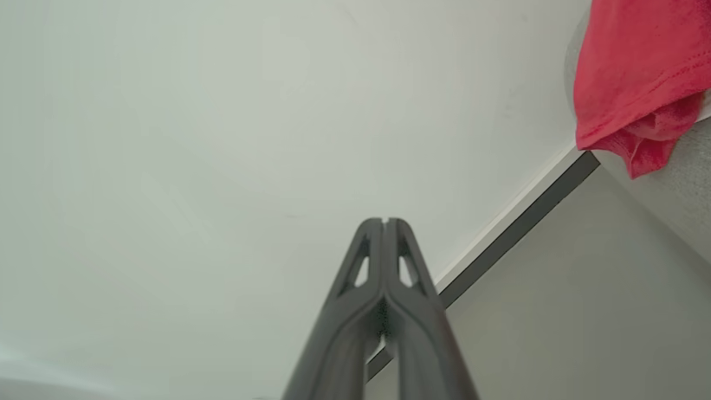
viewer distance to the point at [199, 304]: 83.0 centimetres
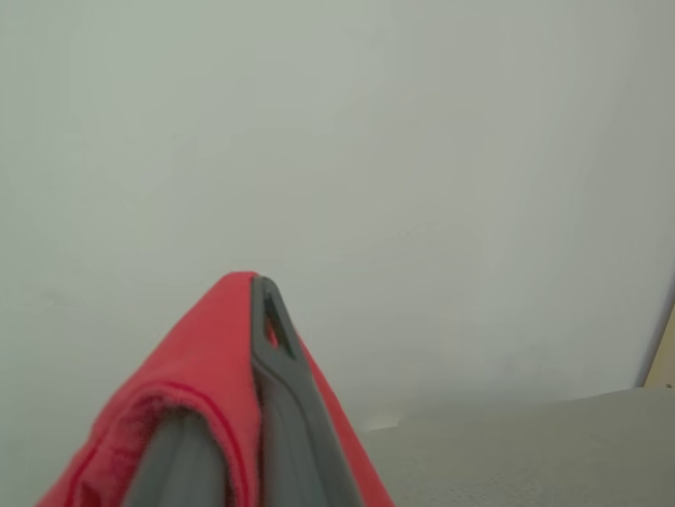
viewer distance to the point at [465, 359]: 87.3 centimetres
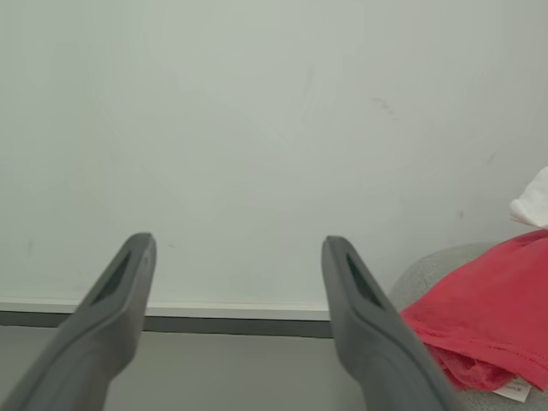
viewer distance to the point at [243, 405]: 67.0 centimetres
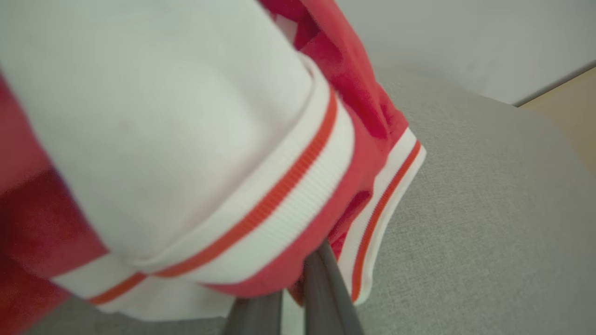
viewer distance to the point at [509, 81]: 53.3 centimetres
